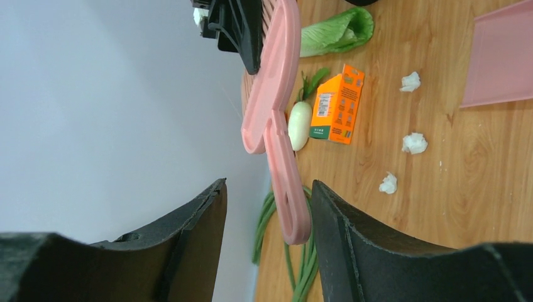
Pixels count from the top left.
Relative position in the image: is the pink dustpan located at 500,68 right or left of the orange carton located at 339,91? Format: JSON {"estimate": "right"}
is the orange carton located at 339,91 too wide for a gripper opening of 0.072 meters? Format: JSON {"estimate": true}
